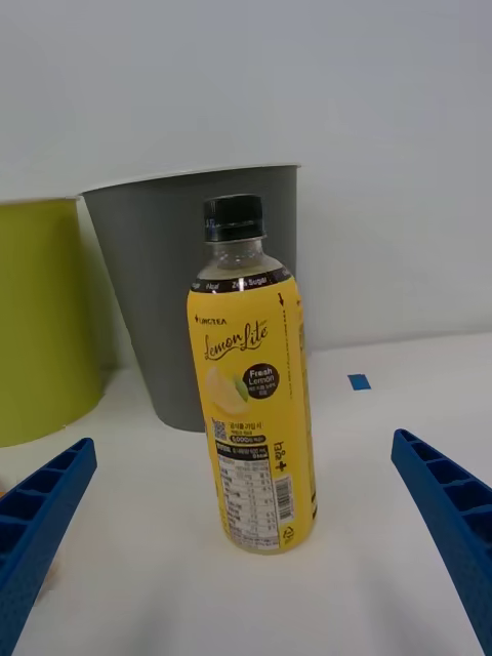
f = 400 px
Question: Depth-wise, which is further back, the yellow-orange plastic bottle at <253, 400> or the light green bin at <42, 319>?
Answer: the light green bin

Question: How far away does the spot at pixel <371, 417> sit from the point where this was shot?
Answer: 37.2 centimeters

Question: How far are the yellow-orange plastic bottle at <253, 400> and the light green bin at <42, 319> from each other?
Answer: 27.2 centimeters

Question: Which is the more faraway one, the spot at pixel <390, 239> or the spot at pixel <257, 309>?
Answer: the spot at pixel <390, 239>

Question: Depth ordering question: the spot at pixel <203, 310> in front of the spot at pixel <150, 48> relative to the camera? Write 1 for yes and 0 for no.
Answer: 1

